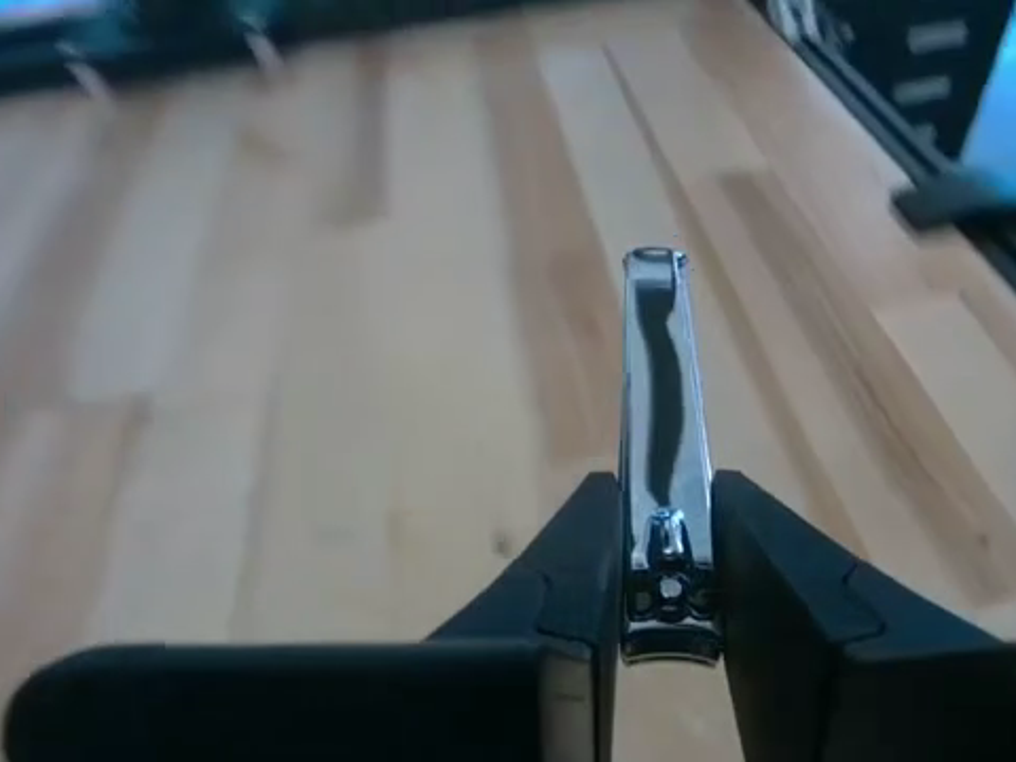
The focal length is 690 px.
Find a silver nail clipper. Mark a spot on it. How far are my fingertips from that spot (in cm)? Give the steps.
Where the fingertips would meet: at (673, 507), depth ≈ 11.0 cm
Silver nail clipper: at (655, 413), depth ≈ 11.2 cm
Ahead = object depth - fingertip depth = 11.2 - 11.0 = 0.2 cm
Right of the fingertips ≈ -0.3 cm
Down from the fingertips ≈ -1.5 cm
Distance = √(ahead² + right² + down²) = √(0.2² + (-0.3)² + (-1.5)²) = 1.5 cm
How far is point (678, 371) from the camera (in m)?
0.117
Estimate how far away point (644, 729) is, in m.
0.165
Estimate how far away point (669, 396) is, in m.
0.114
